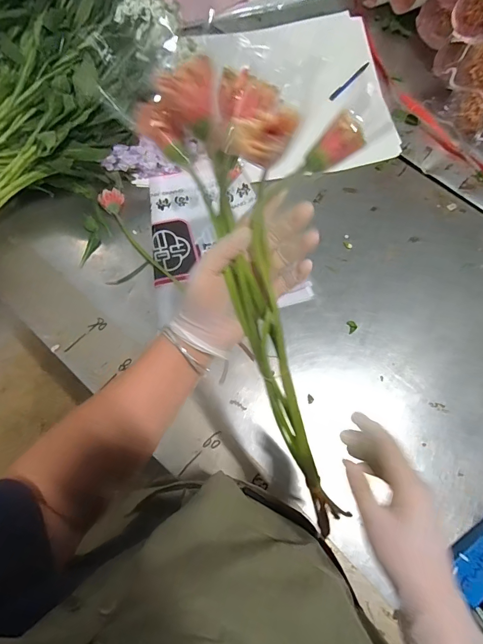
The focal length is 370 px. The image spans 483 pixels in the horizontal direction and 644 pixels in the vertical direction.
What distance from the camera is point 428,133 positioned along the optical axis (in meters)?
0.858

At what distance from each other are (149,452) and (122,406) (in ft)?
0.177

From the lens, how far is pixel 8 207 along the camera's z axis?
2.540 feet

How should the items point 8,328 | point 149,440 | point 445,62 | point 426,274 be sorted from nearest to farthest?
point 149,440 < point 426,274 < point 445,62 < point 8,328

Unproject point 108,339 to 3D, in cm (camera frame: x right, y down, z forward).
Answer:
(-24.7, 3.3, 68.9)

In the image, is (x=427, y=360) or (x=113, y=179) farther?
(x=113, y=179)

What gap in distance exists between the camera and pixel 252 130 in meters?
0.257

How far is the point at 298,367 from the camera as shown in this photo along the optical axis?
68.1 centimetres

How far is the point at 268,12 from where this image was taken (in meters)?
1.002

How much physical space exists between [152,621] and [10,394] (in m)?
1.576

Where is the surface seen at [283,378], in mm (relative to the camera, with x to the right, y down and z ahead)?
(42, 55, 365)

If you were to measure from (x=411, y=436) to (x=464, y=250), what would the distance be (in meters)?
0.397

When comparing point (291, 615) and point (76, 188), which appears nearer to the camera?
point (291, 615)

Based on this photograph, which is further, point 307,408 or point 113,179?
point 113,179

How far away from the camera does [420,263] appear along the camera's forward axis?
0.738 meters

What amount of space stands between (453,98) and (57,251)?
0.928 m

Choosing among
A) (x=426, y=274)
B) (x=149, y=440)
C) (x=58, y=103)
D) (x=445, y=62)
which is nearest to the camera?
(x=149, y=440)

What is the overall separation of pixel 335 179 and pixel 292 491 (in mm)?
633

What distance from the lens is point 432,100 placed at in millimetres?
855

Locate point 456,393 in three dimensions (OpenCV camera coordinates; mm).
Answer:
(385, 128, 666)

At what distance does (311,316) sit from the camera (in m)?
0.717

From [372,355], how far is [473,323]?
20.7cm

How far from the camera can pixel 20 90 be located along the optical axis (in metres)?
0.685
